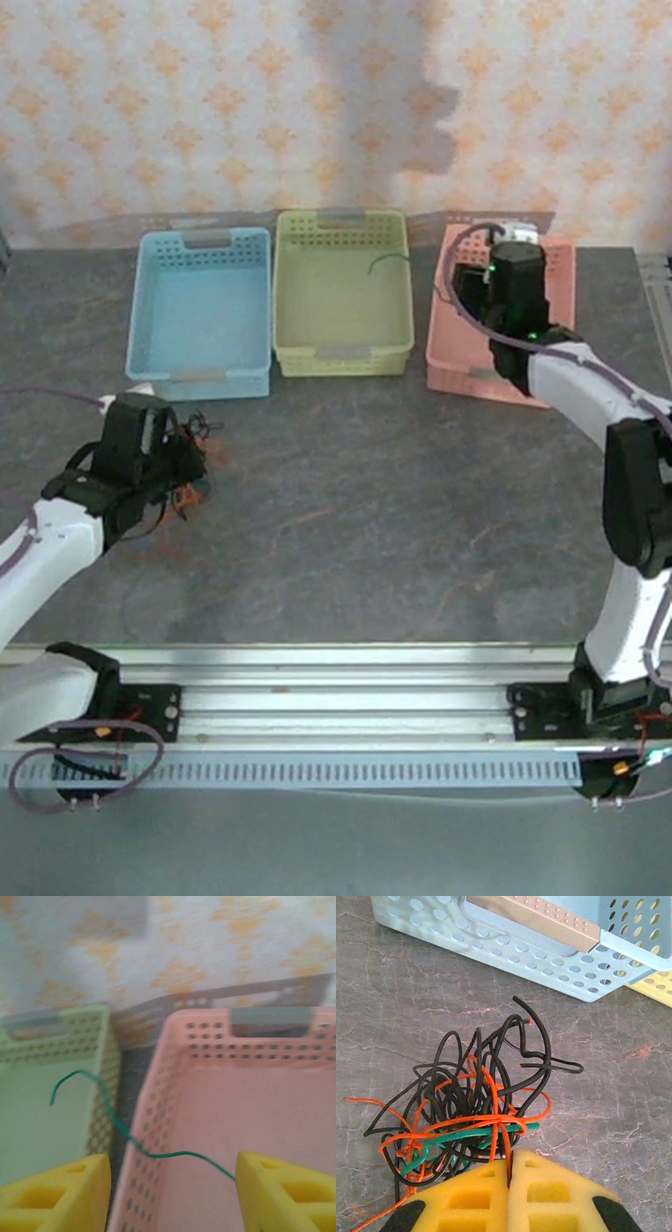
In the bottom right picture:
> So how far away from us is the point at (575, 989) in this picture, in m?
0.231 meters
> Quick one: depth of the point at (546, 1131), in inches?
8.5 inches
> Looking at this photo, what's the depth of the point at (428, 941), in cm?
20.7 centimeters
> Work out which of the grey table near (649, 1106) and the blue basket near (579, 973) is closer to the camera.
the blue basket
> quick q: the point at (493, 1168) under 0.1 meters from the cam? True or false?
true
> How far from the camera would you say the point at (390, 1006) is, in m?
0.193 meters
